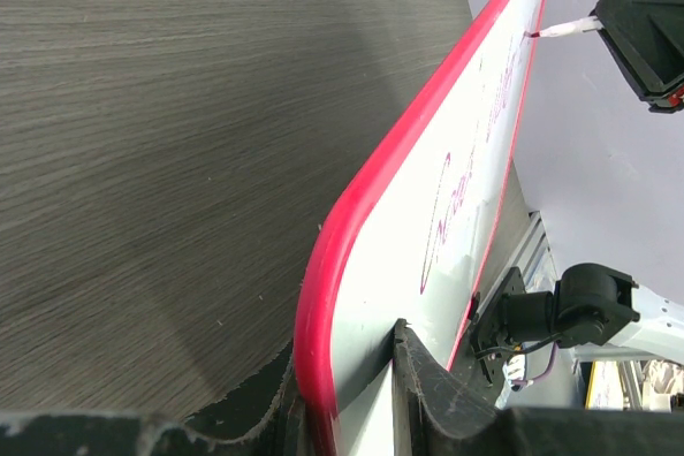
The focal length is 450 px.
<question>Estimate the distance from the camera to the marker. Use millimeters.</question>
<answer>334</answer>
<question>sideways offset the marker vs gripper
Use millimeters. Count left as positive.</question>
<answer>-176</answer>
